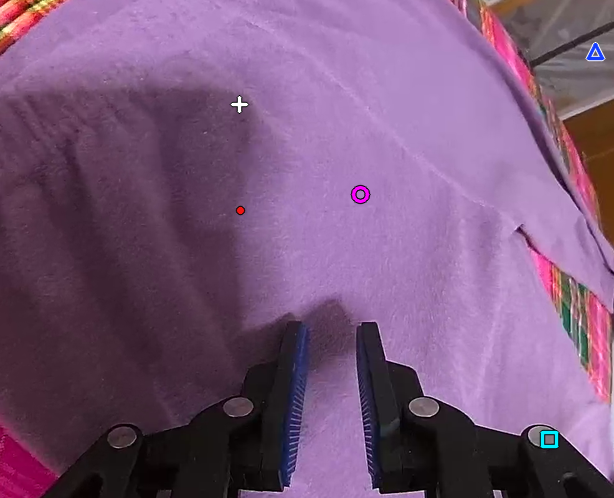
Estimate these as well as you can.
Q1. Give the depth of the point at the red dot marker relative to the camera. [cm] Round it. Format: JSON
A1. {"result_cm": 12}

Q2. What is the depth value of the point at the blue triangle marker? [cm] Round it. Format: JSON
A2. {"result_cm": 126}

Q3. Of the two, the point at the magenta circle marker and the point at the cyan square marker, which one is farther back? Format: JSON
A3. {"result": "point at the magenta circle marker"}

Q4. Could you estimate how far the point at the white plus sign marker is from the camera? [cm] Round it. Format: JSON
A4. {"result_cm": 12}

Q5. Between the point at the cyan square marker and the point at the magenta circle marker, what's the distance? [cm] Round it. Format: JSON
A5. {"result_cm": 11}

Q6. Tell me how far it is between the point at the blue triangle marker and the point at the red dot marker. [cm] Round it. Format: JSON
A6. {"result_cm": 201}

